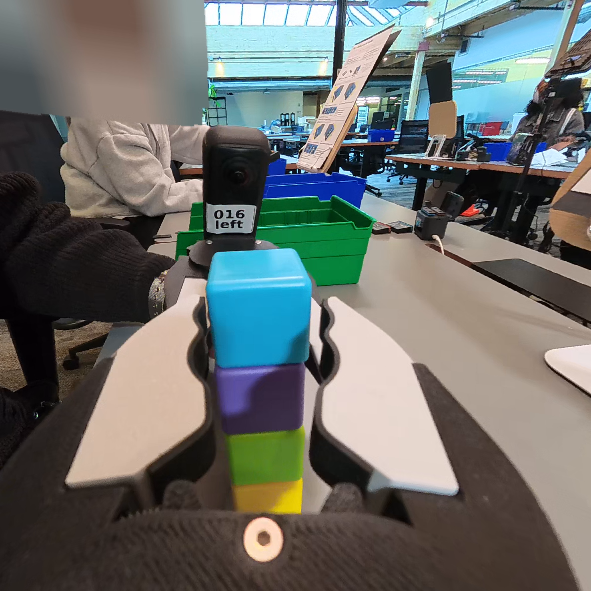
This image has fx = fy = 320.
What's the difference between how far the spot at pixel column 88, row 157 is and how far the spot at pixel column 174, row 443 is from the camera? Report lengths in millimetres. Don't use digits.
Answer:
seven hundred ninety-three millimetres
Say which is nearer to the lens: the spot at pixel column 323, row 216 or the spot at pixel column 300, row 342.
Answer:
the spot at pixel column 300, row 342
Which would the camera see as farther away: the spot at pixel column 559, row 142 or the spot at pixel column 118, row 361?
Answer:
the spot at pixel column 559, row 142
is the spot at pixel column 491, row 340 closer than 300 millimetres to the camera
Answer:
no
